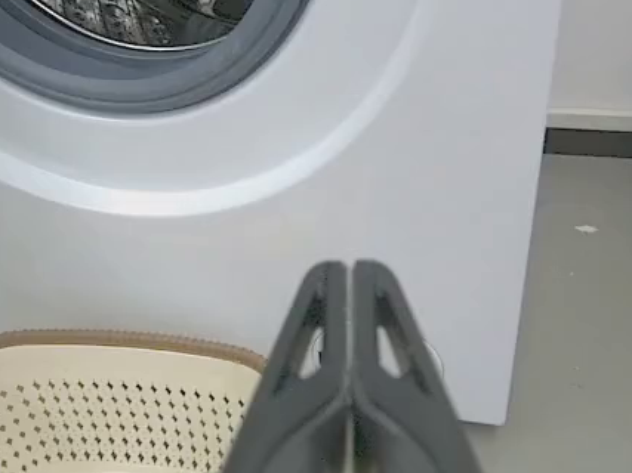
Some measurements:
(1) Check which of the surface at (496,380) and the surface at (536,274) is farther from the camera.
(A) the surface at (496,380)
(B) the surface at (536,274)
Solution: (B)
(2) Does the surface at (538,294) lie farther from the camera than the surface at (187,463)?
(A) No
(B) Yes
Solution: (B)
(3) How far is the surface at (117,426) from where the picture was taken?
(A) 630 millimeters
(B) 256 millimeters
(C) 402 millimeters
Solution: (A)
(4) Let me know the depth of the surface at (505,263).
(A) 371 millimeters
(B) 521 millimeters
(C) 264 millimeters
Solution: (B)
(5) What is the depth value of the surface at (278,58)?
(A) 238 millimeters
(B) 484 millimeters
Solution: (B)
